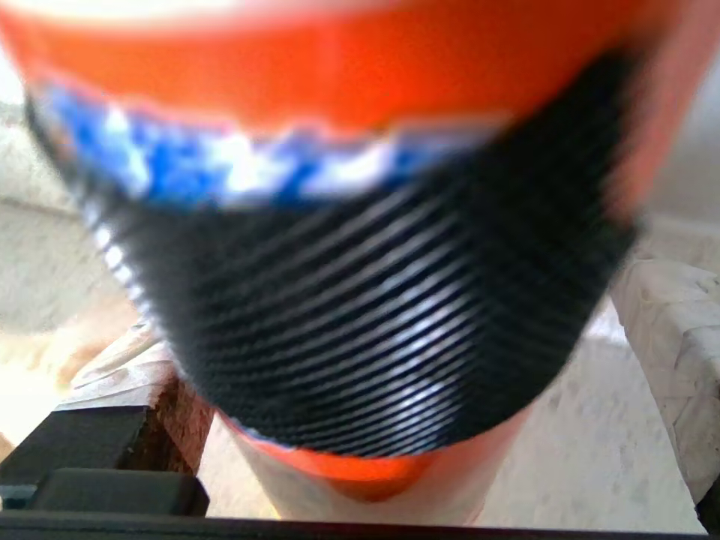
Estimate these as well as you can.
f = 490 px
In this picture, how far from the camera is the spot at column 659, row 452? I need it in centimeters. 13.4 centimeters.
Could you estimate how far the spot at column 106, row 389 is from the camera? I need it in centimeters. 9.7 centimeters.
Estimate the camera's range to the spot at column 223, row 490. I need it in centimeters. 13.8 centimeters.
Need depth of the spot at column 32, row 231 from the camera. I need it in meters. 0.212 meters.
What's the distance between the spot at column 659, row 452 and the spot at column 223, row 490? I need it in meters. 0.125 meters.
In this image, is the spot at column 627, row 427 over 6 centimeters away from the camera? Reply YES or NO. YES.
